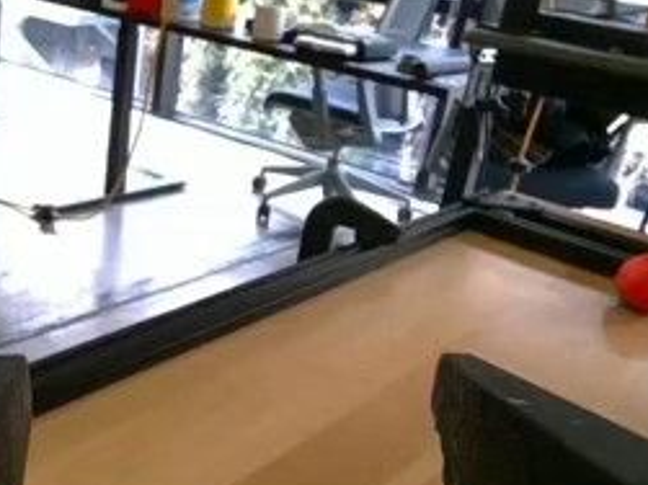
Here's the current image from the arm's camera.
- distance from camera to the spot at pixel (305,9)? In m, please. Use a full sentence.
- From the lens, the spot at pixel (305,9) is about 3.596 metres away.
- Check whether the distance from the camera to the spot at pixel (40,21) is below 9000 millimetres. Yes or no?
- Yes.
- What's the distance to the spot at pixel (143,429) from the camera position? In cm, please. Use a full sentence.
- The estimated depth of the spot at pixel (143,429) from the camera is 41.3 centimetres.
